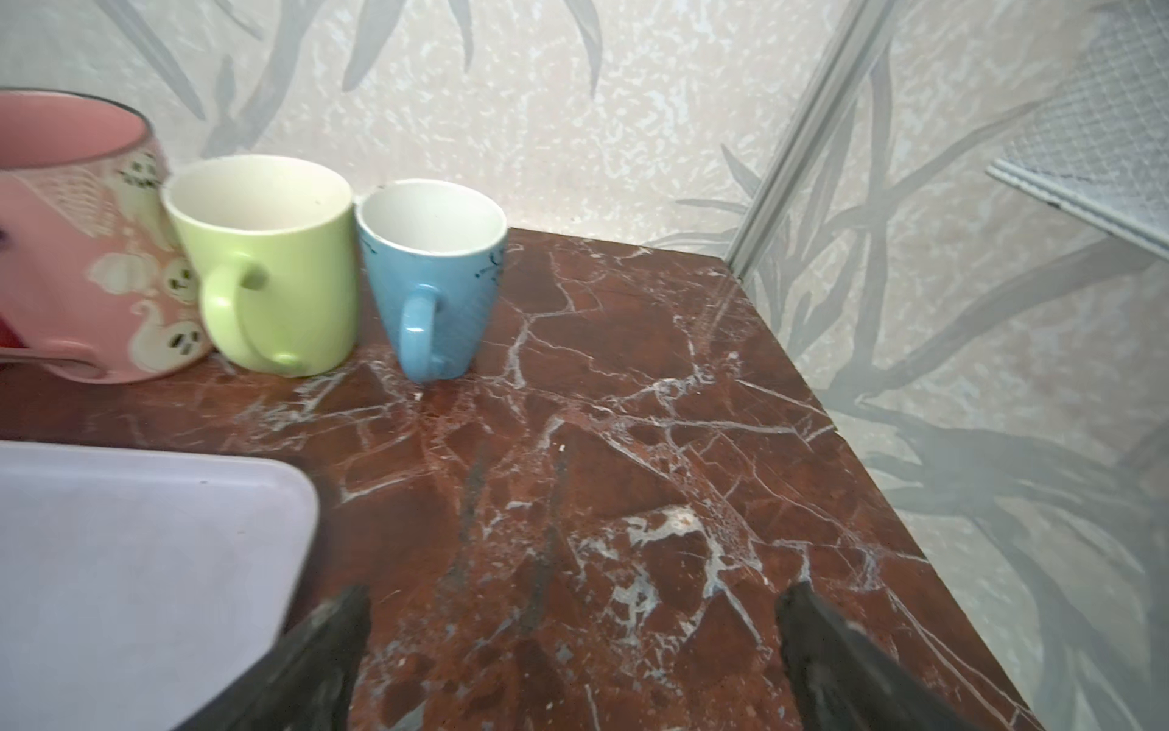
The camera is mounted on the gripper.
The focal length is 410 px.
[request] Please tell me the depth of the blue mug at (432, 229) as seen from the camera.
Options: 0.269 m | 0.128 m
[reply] 0.269 m
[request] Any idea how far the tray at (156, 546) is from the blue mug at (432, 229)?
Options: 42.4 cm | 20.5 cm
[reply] 20.5 cm
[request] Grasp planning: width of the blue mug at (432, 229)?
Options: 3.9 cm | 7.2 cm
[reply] 7.2 cm
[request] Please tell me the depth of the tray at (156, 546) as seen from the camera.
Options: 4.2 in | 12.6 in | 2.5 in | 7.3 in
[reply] 7.3 in
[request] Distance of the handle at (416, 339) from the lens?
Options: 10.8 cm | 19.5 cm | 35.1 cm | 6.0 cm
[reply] 19.5 cm
